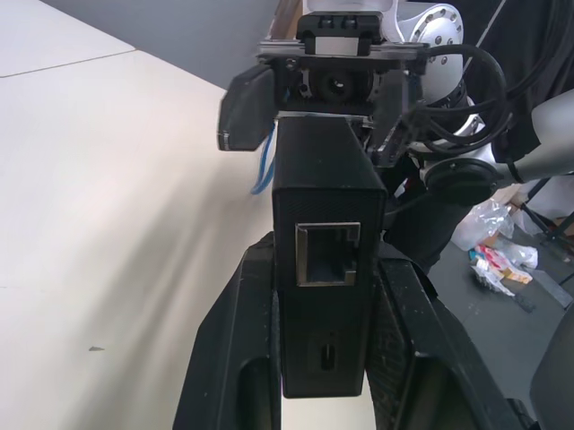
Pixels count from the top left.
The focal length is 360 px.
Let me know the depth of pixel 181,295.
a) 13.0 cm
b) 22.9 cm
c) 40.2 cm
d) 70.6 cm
b)
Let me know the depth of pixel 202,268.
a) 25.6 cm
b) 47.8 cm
a)
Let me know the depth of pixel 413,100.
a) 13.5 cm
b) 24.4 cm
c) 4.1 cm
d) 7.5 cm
a)
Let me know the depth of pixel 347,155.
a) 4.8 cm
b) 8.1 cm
b)
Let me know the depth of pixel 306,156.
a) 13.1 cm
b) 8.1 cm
b)
